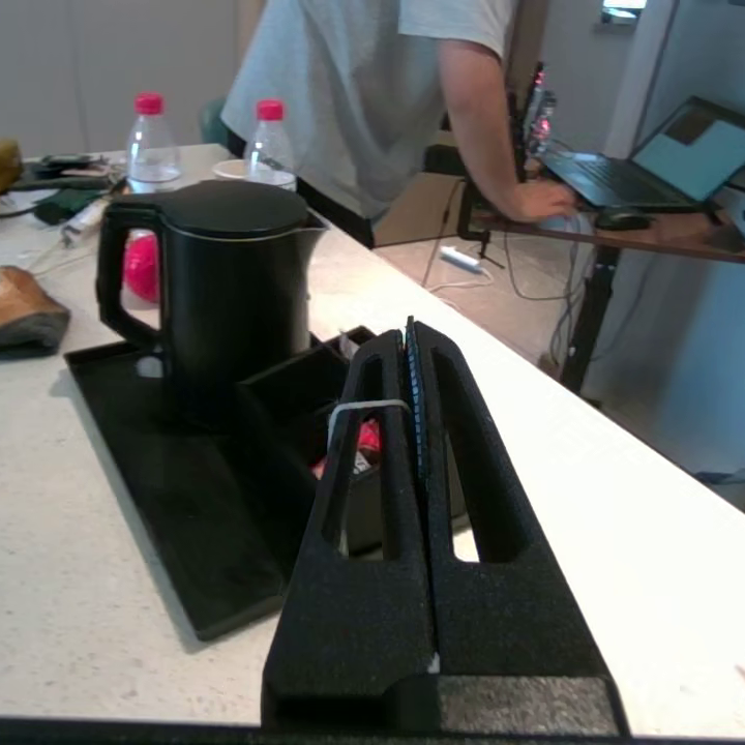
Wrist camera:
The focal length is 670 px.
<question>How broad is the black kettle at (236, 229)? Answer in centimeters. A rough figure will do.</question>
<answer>19 centimeters</answer>
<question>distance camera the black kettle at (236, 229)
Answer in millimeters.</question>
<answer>512 millimeters</answer>
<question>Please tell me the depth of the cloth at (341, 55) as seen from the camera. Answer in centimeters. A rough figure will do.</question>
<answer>112 centimeters</answer>
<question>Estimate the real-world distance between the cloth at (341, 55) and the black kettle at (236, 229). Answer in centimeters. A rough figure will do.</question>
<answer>75 centimeters</answer>
